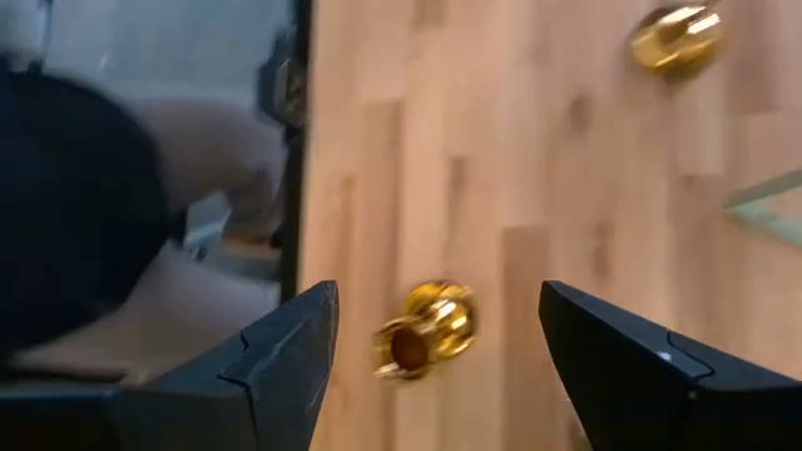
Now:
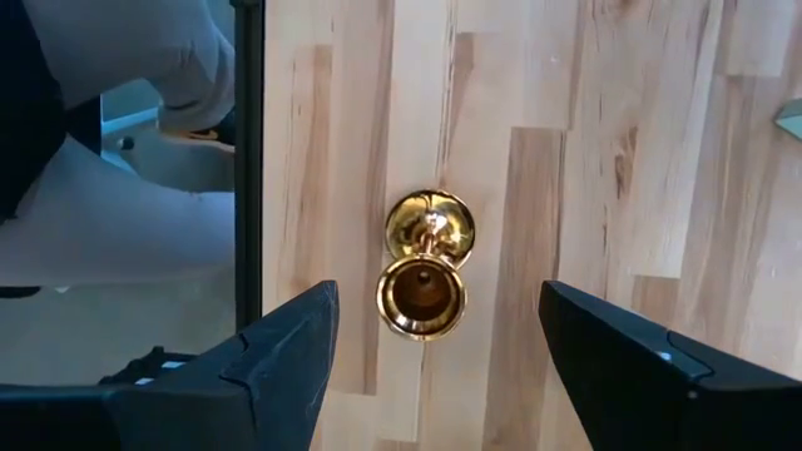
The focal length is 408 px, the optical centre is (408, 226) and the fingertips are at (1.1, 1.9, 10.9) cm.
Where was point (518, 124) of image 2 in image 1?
[507, 224]
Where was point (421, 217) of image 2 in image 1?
[427, 306]
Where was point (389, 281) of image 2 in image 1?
[386, 337]
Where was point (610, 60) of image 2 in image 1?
[579, 169]
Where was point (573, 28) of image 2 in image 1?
[544, 146]
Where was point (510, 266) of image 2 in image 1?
[510, 347]
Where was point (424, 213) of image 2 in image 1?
[429, 303]
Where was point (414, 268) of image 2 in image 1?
[408, 331]
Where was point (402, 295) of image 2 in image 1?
[397, 350]
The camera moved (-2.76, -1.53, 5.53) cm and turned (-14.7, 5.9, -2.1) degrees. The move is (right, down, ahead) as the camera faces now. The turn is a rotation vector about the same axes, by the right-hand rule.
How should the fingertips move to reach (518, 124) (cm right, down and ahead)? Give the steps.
In image 1: (507, 224)
Lens distortion: small
With the camera's turn undone = (507, 224) rotated by (14.7, -5.9, 2.1) degrees = (468, 121)
Parallax in x = 468 − 518 = -50 px
Pixels from centre = 468 − 408 = 60 px
Depth = (focal length × move right − pixels from centre × move ahead) / parallax = (408 × (-2.76) − 60 × 5.53) / (-50) = (-1126.08 − 331.8) / (-50) = -1457.88 / (-50) = 29.2 cm
Right of the camera = (x − centre x) × depth / focal length = (518 − 408) × 29.2 / 408 = 7.9 cm
Down from the camera = (y − centre y) × depth / focal length = (124 − 226) × 29.2 / 408 = -7.3 cm
From the fingertips = (right, down, depth) − fingertips = (7.9, -7.3, 29.2) − (1.1, 1.9, 10.9) = (6.8, -9.2, 18.3) cm
Would the fingertips close on that exact spot? no
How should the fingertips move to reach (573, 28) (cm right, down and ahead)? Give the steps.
In image 1: (544, 146)
Lens distortion: small
With the camera's turn undone = (544, 146) rotated by (14.7, -5.9, 2.1) degrees = (513, 38)
Parallax in x = 513 − 573 = -60 px
Pixels from centre = 513 − 408 = 105 px
Depth = (focal length × move right − pixels from centre × move ahead) / parallax = (408 × (-2.76) − 105 × 5.53) / (-60) = (-1126.08 − 580.65) / (-60) = -1706.73 / (-60) = 28.4 cm
Right of the camera ≈ 11.6 cm
Down from the camera ≈ -14.0 cm
From the fingertips = (right, down, depth) − fingertips = (11.6, -14.0, 28.4) − (1.1, 1.9, 10.9) = (10.5, -15.9, 17.5) cm
Would the fingertips close on that exact spot? no
